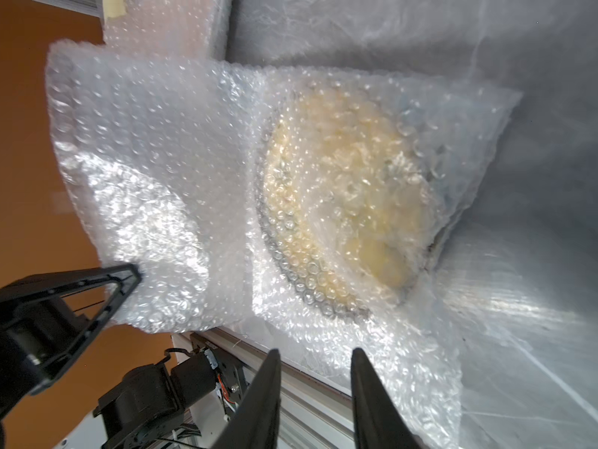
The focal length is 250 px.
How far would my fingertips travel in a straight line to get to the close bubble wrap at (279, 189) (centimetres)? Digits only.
12.5

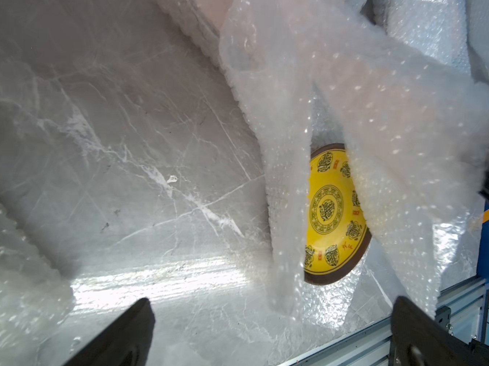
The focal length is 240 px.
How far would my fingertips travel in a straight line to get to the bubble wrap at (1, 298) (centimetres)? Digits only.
13.2

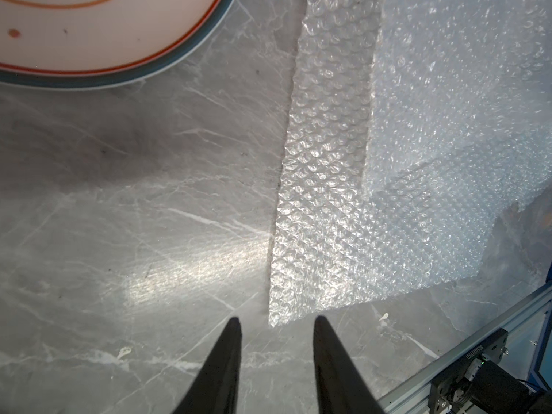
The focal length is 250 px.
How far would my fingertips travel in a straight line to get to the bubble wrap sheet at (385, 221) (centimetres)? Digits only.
17.1

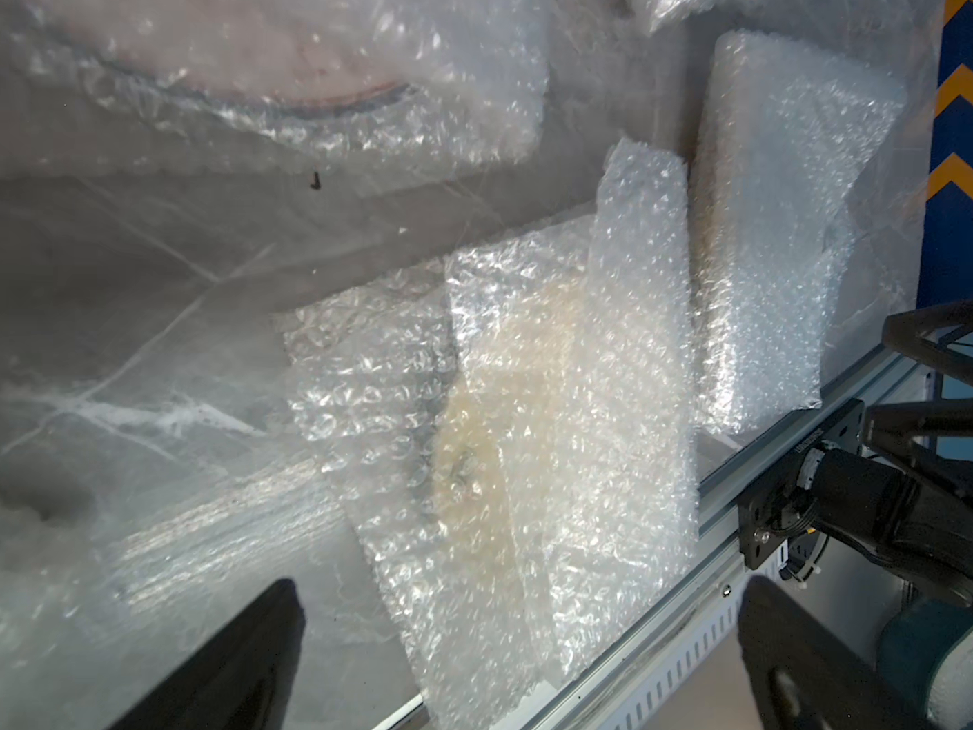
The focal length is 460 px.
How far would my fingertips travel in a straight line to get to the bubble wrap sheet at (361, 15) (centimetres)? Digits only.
12.5

